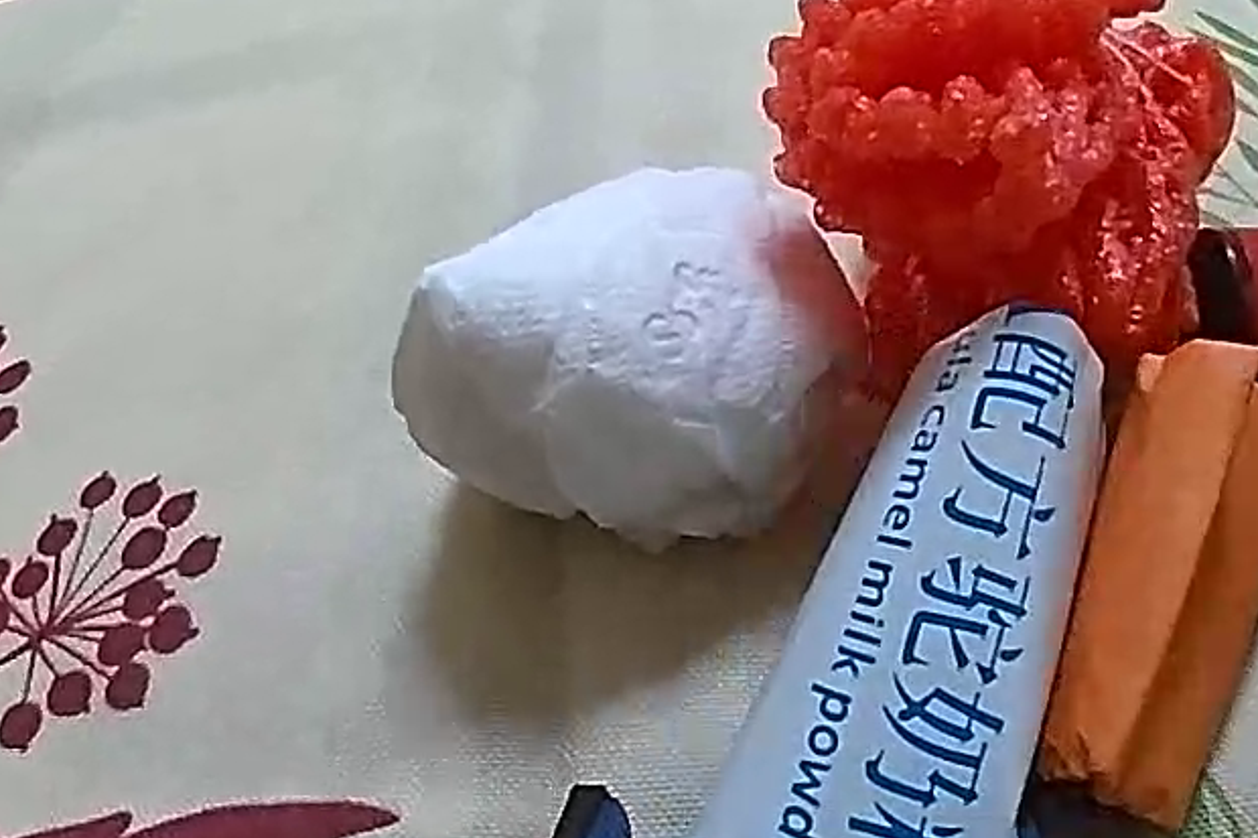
Operator: What horizontal direction, left or right, takes the white paper wad to the orange packet in this picture? Format: JSON
Robot: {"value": "right"}
Operator: In comparison with the white paper wad, is the pale blue milk powder sachet positioned left or right in the photo? Format: JSON
Robot: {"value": "right"}
Operator: Does the white paper wad stay within the width that fits between gripper fingers opened to 0.03 metres? Format: JSON
Robot: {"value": false}
Operator: in the photo, does the orange packet have to go down or up to get to the white paper wad? Format: JSON
Robot: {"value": "up"}
